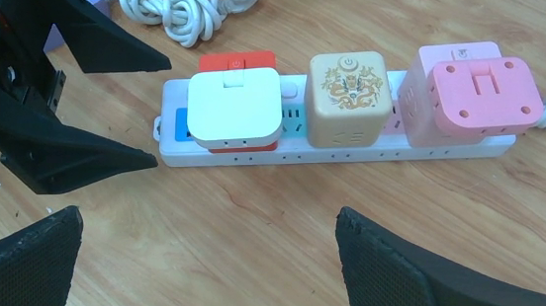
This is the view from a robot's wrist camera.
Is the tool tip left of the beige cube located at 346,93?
Yes
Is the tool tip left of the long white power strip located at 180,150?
No
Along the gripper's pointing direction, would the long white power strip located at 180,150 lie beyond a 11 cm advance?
Yes
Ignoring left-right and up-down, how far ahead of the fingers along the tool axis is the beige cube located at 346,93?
157 mm
